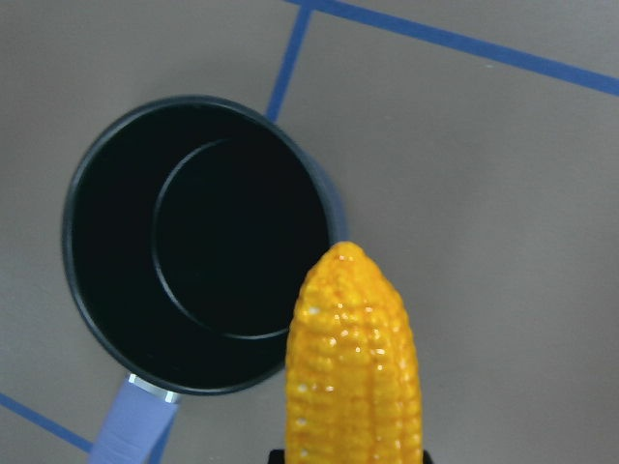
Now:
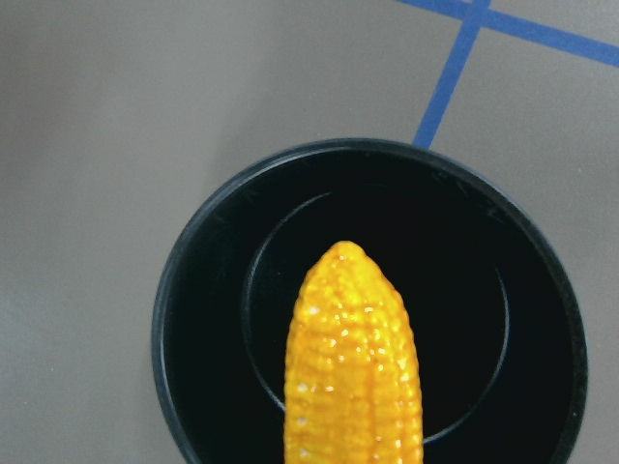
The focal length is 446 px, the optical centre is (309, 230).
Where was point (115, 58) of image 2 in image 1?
[43, 46]
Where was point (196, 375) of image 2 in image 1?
[100, 278]
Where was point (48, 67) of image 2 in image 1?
out of view
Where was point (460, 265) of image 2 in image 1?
[304, 194]
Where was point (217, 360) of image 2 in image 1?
[121, 271]
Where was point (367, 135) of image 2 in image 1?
[234, 99]
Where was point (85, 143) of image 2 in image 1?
[24, 116]
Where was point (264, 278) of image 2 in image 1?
[163, 214]
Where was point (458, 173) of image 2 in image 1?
[249, 116]
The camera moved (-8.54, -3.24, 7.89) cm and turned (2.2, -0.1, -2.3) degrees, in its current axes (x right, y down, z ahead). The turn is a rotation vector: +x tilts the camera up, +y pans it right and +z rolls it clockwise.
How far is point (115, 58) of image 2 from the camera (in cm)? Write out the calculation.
Same point in image 1: (43, 46)
Lens distortion: small
With the camera's turn undone = (43, 46) rotated by (-2.2, 0.1, 2.3) degrees = (55, 56)
Shift in x = 55 − 115 = -60 px
Pixels from centre = 55 − 309 = -254 px
Depth = (focal length × move right − pixels from centre × move ahead) ÷ shift = (446 × (-8.54) − (-254) × 7.89) ÷ (-60) = (-3808.84 − (-2004.06)) ÷ (-60) = -1804.78 ÷ (-60) = 30.1 cm
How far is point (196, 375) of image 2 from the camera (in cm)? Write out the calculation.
Same point in image 1: (100, 278)
Lens distortion: small
With the camera's turn undone = (100, 278) rotated by (-2.2, 0.1, 2.3) degrees = (98, 287)
Shift in x = 98 − 196 = -98 px
Pixels from centre = 98 − 309 = -211 px
Depth = (focal length × move right − pixels from centre × move ahead) ÷ shift = (446 × (-8.54) − (-211) × 7.89) ÷ (-98) = (-3808.84 − (-1664.79)) ÷ (-98) = -2144.05 ÷ (-98) = 21.9 cm
